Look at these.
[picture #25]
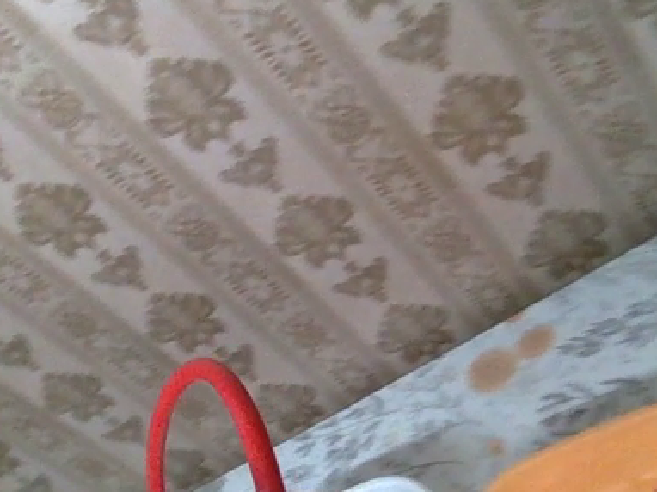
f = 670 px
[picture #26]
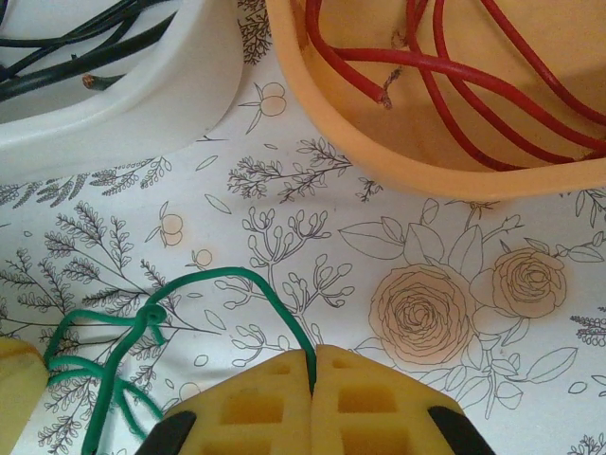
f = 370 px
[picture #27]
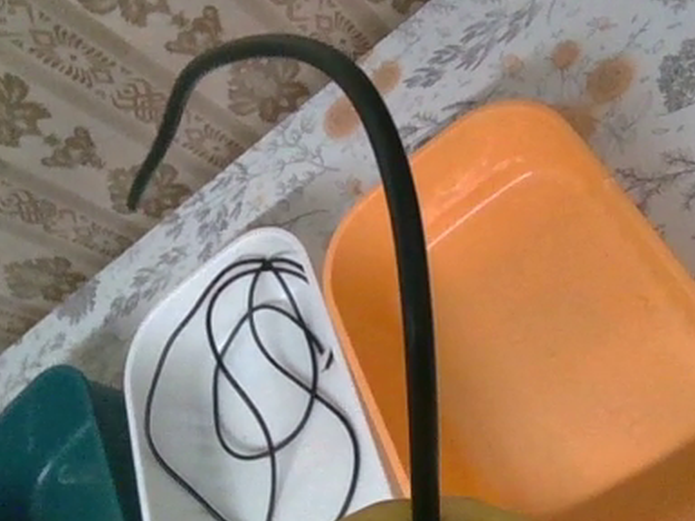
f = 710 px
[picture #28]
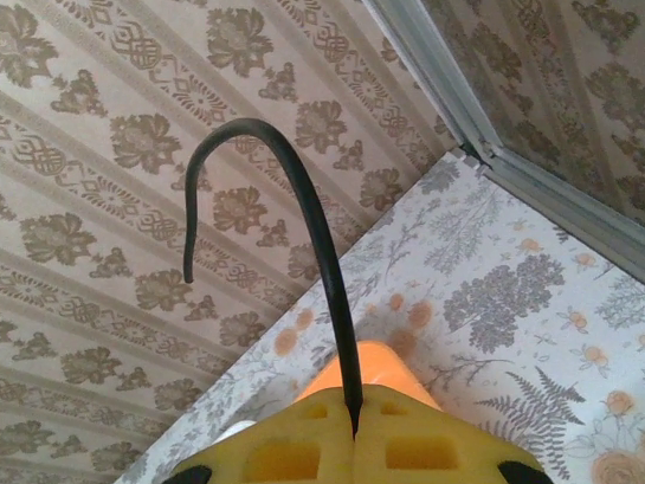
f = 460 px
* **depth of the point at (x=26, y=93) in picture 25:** 17.1 in
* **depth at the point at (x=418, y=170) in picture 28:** 25.1 in
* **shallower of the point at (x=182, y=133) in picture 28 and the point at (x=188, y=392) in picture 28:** the point at (x=182, y=133) in picture 28
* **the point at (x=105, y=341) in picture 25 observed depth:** 22.1 in
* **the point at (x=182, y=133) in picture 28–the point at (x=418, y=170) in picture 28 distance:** 12.5 in
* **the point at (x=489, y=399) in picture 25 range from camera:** 20.2 in
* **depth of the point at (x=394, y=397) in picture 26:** 2.7 in
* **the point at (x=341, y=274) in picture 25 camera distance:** 21.2 in
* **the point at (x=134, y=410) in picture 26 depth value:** 5.9 in
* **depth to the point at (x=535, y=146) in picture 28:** 20.6 in
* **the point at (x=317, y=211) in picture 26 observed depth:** 5.9 in
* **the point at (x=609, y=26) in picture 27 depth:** 16.8 in
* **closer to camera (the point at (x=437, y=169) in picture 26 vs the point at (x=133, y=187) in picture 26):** the point at (x=437, y=169) in picture 26
